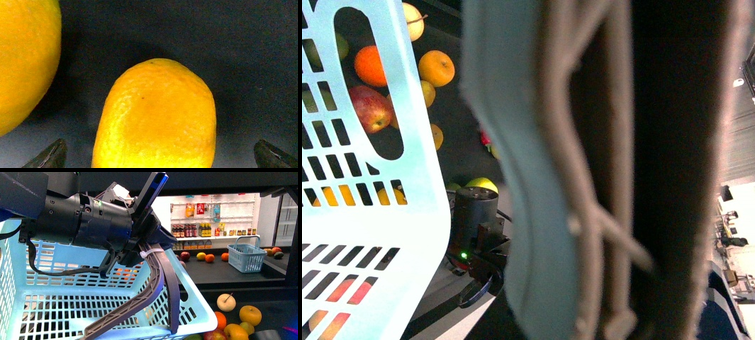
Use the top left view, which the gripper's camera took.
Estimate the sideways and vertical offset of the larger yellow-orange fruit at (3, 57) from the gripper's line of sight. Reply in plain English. Approximately 0.058 m left and 0.043 m up.
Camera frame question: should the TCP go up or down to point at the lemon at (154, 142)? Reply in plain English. It's up.
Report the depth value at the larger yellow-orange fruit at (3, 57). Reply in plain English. The camera is 0.079 m from the larger yellow-orange fruit at (3, 57).
